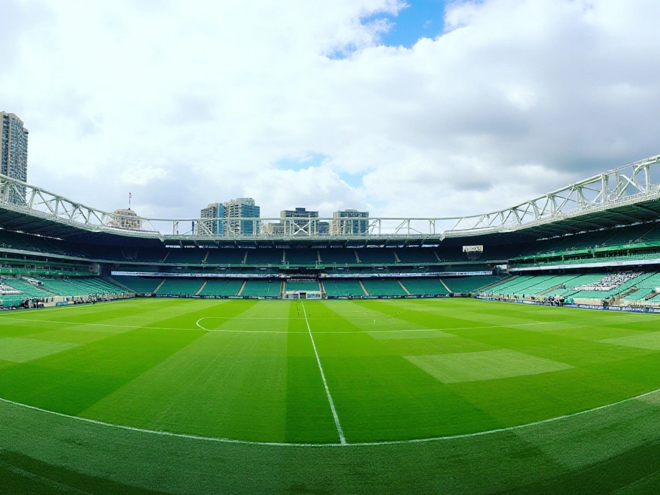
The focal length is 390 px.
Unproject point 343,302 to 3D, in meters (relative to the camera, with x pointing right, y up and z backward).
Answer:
(1.86, -8.54, -60.02)

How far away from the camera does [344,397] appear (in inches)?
496

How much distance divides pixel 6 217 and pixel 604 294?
256ft

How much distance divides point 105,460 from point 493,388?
1157 cm

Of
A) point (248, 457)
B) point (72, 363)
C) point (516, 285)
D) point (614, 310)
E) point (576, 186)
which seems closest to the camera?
point (248, 457)

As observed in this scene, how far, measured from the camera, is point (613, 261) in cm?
5493

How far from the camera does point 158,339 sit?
23.6 metres

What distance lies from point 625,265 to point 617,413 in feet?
183

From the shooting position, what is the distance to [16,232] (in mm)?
60759

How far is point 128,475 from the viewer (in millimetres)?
7226

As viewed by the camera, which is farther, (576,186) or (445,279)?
(445,279)

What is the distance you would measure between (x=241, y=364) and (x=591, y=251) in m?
60.6

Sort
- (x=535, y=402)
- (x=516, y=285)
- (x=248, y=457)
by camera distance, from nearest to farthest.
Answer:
(x=248, y=457), (x=535, y=402), (x=516, y=285)

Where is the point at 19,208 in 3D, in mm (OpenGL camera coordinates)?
(-40384, 5020, -48466)

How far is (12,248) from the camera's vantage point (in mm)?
56317

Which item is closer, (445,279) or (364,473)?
(364,473)

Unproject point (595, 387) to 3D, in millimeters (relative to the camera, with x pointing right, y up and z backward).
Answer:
(8762, -4647, -13488)

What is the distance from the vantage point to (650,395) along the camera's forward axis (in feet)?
41.0

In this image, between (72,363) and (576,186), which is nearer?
(72,363)

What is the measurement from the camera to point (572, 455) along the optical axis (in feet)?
27.4

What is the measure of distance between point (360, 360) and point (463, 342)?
790 centimetres

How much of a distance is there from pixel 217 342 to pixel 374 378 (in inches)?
440

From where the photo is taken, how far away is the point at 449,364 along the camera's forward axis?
56.6ft
